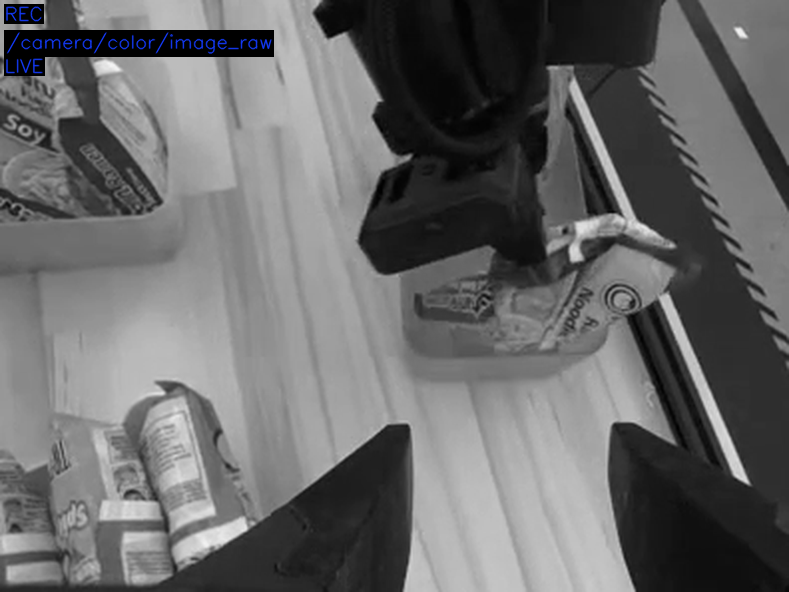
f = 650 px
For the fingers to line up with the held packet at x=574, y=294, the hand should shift 4.7 cm right.
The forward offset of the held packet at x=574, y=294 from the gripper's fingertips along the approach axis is 21.9 cm.
